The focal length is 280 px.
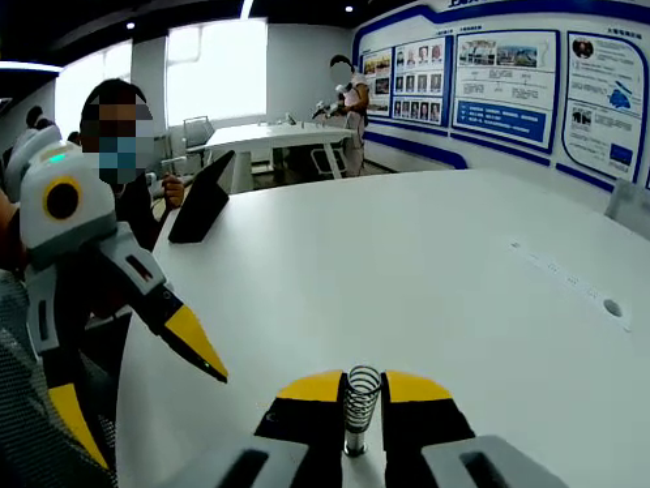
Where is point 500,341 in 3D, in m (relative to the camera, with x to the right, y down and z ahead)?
(0.176, 0.102, 0.227)

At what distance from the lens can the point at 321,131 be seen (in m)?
2.089

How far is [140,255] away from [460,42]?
10.210 feet

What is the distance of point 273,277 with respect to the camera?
35.2 centimetres

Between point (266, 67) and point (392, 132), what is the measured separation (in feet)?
7.649

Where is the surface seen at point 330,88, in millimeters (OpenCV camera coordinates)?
(21, -2687, 4217)

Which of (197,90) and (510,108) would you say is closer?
(510,108)

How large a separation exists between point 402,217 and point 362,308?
0.269 meters

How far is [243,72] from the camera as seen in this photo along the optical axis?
3.654 metres

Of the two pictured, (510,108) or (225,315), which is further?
(510,108)

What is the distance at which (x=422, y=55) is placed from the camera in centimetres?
255.5

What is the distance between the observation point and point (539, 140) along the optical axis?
1.566 metres

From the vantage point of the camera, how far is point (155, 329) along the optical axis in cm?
13.9

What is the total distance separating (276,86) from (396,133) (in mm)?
2144

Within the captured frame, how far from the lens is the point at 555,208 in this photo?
57.2 cm

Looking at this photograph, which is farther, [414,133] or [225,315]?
[414,133]

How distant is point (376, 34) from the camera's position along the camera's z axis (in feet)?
10.721
